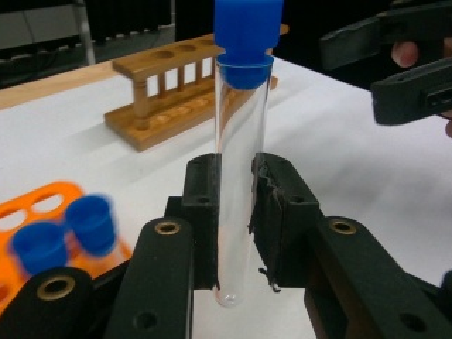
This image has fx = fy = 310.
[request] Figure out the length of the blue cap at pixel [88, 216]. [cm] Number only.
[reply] 2.1
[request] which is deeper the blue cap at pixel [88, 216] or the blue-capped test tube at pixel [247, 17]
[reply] blue cap
